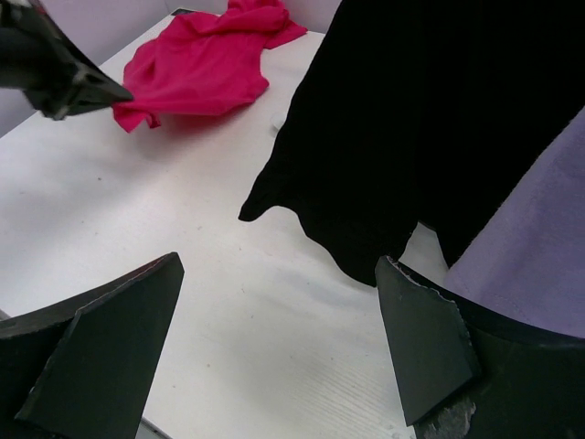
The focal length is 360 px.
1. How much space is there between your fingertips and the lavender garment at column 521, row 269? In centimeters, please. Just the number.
11.0
